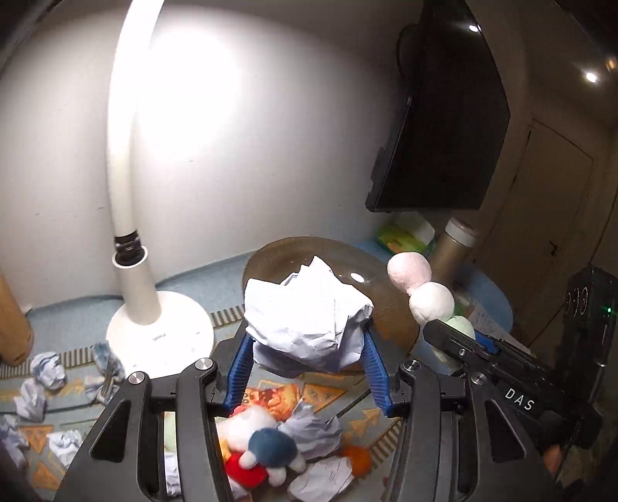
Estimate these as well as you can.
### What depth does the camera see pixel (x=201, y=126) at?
I'd estimate 0.243 meters.

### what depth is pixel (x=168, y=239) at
About 0.305 meters from the camera.

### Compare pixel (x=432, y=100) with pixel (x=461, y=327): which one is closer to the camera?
The closer one is pixel (x=461, y=327).

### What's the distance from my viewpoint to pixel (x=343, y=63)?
I'd estimate 0.285 meters.

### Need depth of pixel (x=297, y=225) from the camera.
The depth is 0.451 meters.

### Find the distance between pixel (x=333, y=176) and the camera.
Approximately 0.429 meters.

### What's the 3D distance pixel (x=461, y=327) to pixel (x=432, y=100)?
0.359 meters

